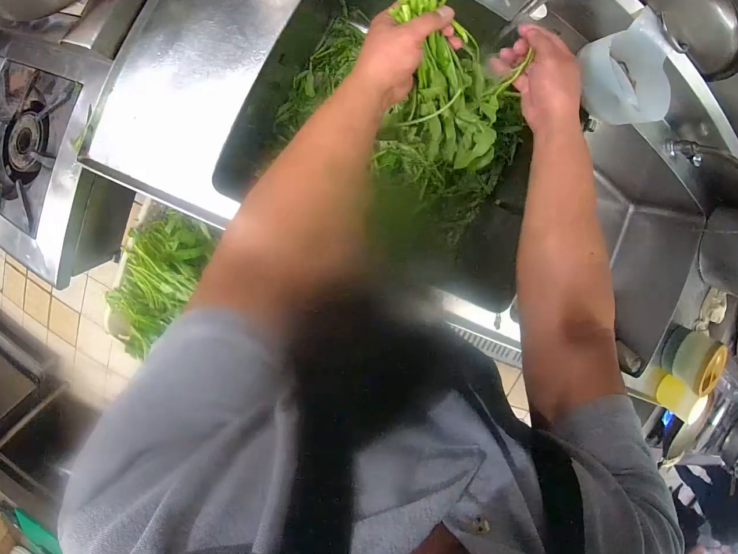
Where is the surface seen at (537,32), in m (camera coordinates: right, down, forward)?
(0.196, -0.272, 0.303)

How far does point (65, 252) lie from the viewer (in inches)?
18.73

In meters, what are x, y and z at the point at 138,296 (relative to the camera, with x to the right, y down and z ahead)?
(-0.458, 0.044, 0.608)

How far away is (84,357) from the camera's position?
1.233 meters

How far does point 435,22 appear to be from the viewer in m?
0.290

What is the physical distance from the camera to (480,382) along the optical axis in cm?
30.5

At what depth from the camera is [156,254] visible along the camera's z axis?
60.7 centimetres

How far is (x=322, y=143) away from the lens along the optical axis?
1.011 feet

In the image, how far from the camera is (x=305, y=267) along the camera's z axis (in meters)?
0.283

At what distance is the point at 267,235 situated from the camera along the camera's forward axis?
0.957ft

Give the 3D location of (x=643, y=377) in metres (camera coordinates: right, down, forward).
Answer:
(0.681, 0.257, 0.666)

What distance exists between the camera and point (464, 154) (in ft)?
1.524
